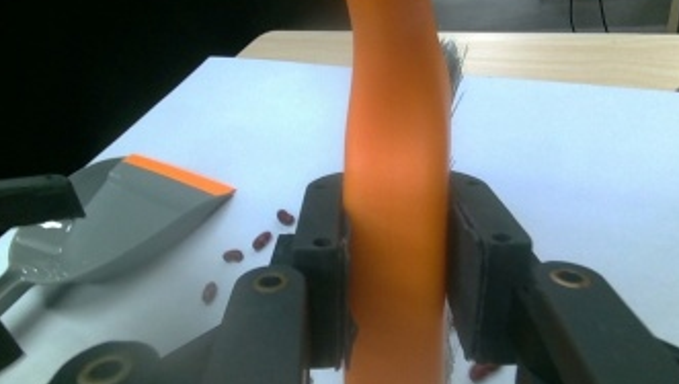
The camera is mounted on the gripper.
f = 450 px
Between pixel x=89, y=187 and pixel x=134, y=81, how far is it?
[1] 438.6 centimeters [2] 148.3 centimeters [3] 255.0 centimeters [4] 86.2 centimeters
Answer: 4
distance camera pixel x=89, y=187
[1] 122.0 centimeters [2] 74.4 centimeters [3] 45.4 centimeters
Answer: 3
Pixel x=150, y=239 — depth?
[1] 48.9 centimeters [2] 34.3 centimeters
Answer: 2
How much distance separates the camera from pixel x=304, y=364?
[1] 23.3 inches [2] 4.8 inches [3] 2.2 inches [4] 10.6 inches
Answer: 3
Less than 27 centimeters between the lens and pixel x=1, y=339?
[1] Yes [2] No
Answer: 1
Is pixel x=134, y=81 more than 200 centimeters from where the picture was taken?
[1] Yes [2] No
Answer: 2
